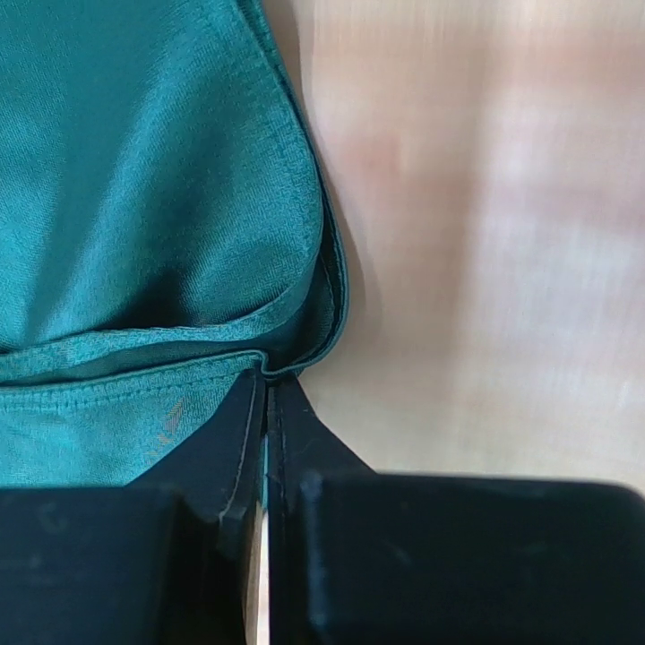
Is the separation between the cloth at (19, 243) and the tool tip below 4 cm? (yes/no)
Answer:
No.
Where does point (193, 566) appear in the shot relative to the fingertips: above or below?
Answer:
Below.
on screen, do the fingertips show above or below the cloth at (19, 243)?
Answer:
Below.
